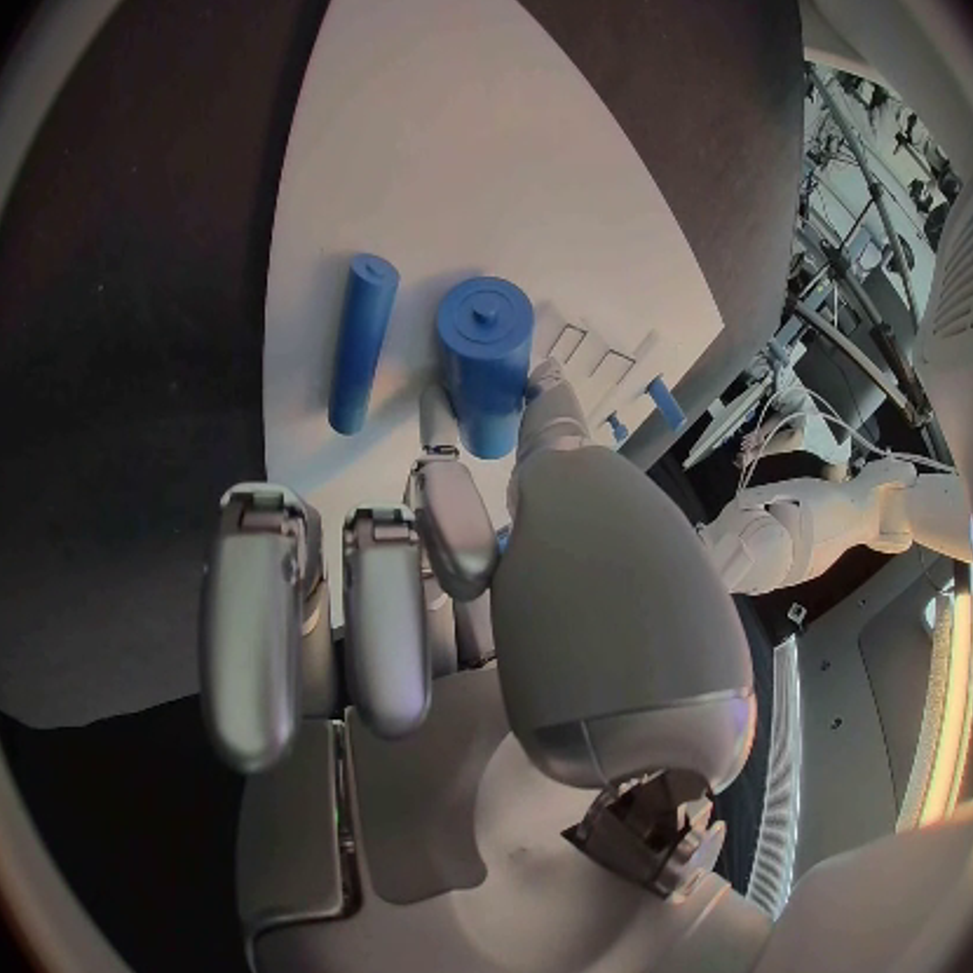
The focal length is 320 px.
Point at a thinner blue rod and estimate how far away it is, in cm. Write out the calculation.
Location: (362, 343)
Edges: (342, 432), (377, 259)
Size in the image = √((377 - 342)² + (432 - 259)²) = 177 px
Actual size ≈ 4.8 cm
Distance = focal length × actual size / size in the image = 320 × 4.8 / 177 = 8.7 cm
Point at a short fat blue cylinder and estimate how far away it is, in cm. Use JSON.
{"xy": [488, 359], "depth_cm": 9.3}
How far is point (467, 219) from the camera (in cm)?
8.7
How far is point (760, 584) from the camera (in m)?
0.317
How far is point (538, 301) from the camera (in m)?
0.130
